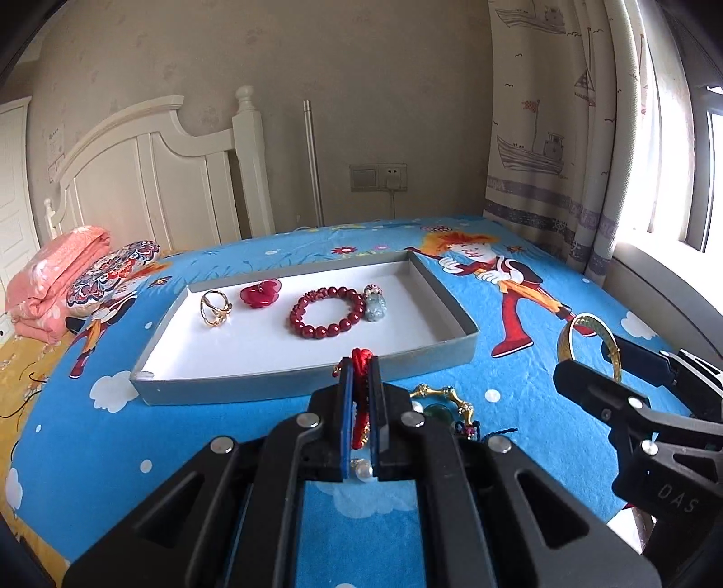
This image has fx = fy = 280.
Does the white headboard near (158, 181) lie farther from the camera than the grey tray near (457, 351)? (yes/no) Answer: yes
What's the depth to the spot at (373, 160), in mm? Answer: 770 mm.
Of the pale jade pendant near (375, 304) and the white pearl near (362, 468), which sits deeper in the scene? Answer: I think the pale jade pendant.
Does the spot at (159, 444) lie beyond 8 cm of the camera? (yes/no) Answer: yes
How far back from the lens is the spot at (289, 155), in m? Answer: About 0.764 m.
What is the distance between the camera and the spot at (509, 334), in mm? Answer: 239 mm.
